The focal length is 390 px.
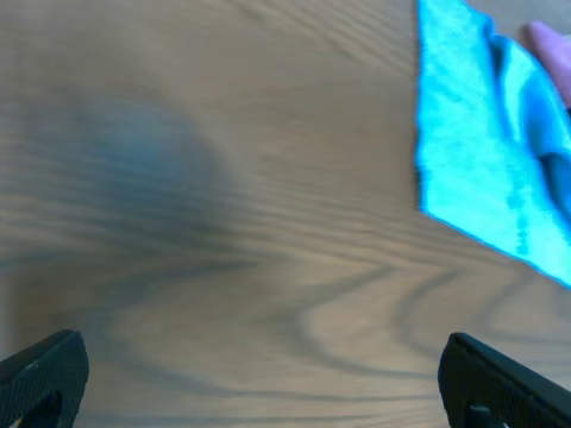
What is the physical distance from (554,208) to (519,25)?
0.290 m

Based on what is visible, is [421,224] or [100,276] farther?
[421,224]

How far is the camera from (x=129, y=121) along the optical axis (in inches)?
8.40

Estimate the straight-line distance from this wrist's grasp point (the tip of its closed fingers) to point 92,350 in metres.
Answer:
0.120

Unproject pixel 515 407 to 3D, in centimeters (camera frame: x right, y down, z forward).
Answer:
(4.1, 3.4, 7.1)

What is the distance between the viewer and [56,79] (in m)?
0.197

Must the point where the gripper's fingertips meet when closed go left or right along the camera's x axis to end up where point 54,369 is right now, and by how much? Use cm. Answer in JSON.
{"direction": "left", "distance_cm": 4.2}

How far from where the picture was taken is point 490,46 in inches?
18.36

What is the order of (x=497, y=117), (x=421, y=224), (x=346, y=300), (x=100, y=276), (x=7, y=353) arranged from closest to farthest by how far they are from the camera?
(x=7, y=353)
(x=100, y=276)
(x=346, y=300)
(x=421, y=224)
(x=497, y=117)

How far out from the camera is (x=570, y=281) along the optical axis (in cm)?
43.7

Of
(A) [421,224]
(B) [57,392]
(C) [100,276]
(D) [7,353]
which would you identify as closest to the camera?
(B) [57,392]

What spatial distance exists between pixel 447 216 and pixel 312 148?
0.478ft

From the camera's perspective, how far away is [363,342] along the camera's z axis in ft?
0.869

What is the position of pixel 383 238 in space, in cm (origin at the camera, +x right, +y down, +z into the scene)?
(7.4, 1.9, 30.2)

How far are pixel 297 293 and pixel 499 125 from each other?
1.076 ft

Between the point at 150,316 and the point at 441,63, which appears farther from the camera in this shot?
the point at 441,63

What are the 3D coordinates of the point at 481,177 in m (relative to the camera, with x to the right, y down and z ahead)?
(0.191, -0.036, 0.390)

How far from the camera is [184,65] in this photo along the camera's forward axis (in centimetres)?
24.3

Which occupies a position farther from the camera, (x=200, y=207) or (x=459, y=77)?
(x=459, y=77)

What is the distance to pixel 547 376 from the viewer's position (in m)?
0.373

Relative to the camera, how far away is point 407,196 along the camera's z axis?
1.080ft

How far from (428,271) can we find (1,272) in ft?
0.950

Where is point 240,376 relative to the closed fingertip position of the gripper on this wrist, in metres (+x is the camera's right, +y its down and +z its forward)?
(-0.018, 0.056, 0.117)

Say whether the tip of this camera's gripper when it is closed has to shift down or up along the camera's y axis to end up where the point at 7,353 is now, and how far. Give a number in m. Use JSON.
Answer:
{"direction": "down", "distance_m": 0.026}

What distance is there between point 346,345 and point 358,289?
0.040m

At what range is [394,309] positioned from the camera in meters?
0.289

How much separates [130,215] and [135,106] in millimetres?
65
